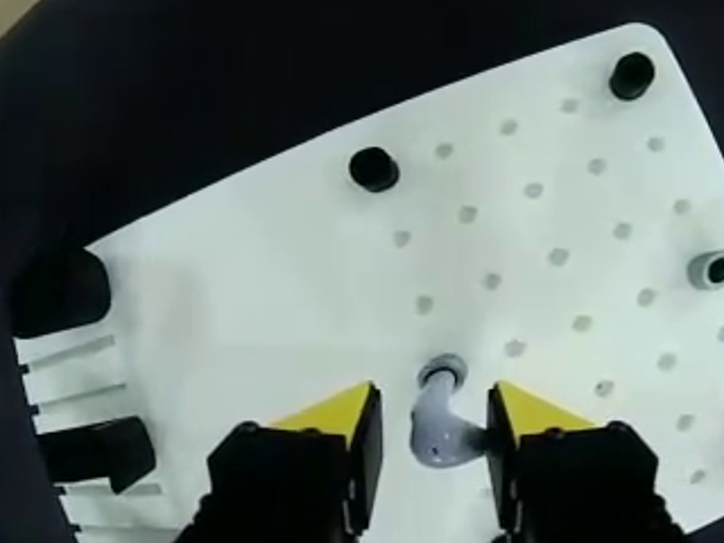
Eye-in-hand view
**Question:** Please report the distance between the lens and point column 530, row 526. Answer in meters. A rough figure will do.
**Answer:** Depth: 0.07 m.

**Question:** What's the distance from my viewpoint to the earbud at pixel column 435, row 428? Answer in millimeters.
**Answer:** About 99 mm.

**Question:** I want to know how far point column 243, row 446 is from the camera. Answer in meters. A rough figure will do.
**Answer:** Maybe 0.09 m.

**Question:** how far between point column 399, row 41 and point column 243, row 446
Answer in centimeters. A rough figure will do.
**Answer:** My estimate is 13 cm.

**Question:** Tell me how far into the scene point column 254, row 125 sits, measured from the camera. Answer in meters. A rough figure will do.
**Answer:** Point column 254, row 125 sits about 0.16 m away.

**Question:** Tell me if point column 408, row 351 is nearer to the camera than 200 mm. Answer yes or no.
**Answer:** Yes

